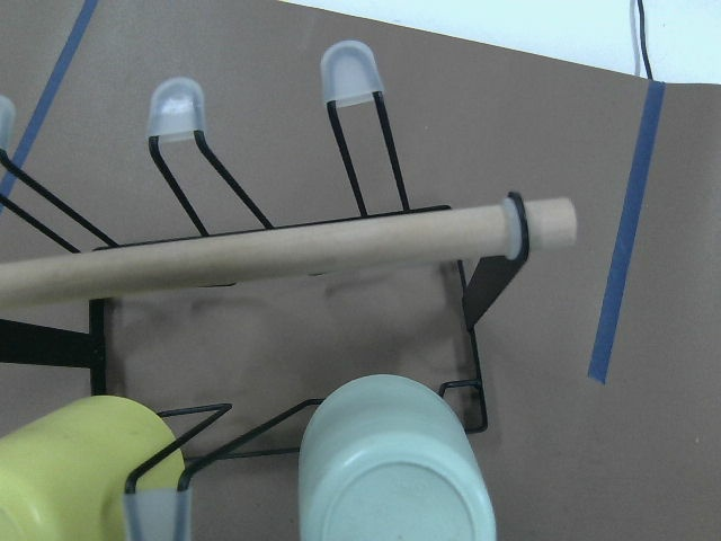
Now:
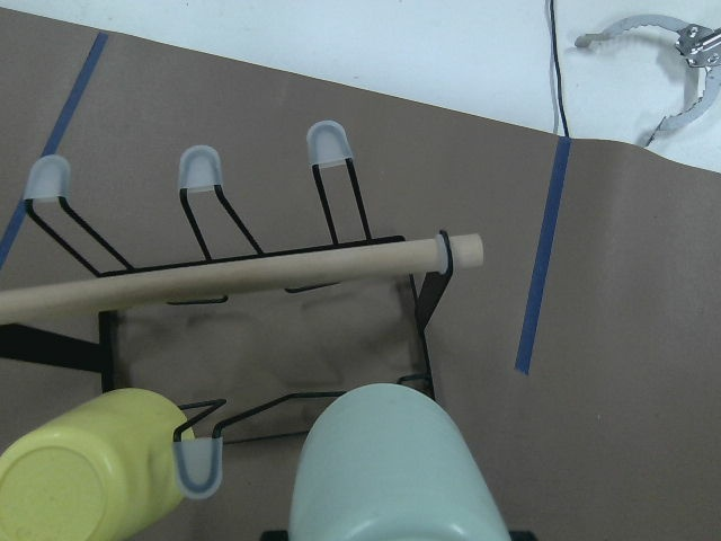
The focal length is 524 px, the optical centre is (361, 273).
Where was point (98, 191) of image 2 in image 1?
[93, 154]
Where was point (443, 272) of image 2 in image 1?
[512, 256]
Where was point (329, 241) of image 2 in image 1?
[356, 212]
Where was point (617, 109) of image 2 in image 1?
[716, 54]
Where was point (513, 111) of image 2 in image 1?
[585, 57]
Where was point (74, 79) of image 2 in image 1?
[69, 25]
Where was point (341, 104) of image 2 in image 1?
[377, 46]
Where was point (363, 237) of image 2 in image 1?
[399, 207]
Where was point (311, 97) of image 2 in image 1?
[340, 38]
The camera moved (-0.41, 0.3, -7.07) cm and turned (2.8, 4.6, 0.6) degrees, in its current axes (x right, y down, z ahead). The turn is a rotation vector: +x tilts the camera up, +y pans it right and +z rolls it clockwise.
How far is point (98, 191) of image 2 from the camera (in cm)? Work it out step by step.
Same point in image 1: (93, 154)
Lens distortion: small
Without the rotation = (93, 154) rotated by (-2.8, -4.6, -0.6) degrees = (39, 179)
Shift in x = 39 − 98 = -59 px
Pixels from centre = 39 − 361 = -322 px
Depth = (focal length × move right − pixels from centre × move ahead) ÷ shift = (524 × (-0.41) − (-322) × (-7.07)) ÷ (-59) = (-214.84 − 2276.54) ÷ (-59) = -2491.38 ÷ (-59) = 42.2 cm
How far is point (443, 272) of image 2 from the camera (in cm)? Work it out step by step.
Same point in image 1: (512, 256)
Lens distortion: small
Without the rotation = (512, 256) rotated by (-2.8, -4.6, -0.6) degrees = (467, 280)
Shift in x = 467 − 443 = 24 px
Pixels from centre = 467 − 361 = 106 px
Depth = (focal length × move right − pixels from centre × move ahead) ÷ shift = (524 × (-0.41) − 106 × (-7.07)) ÷ 24 = (-214.84 − (-749.42)) ÷ 24 = 534.58 ÷ 24 = 22.3 cm
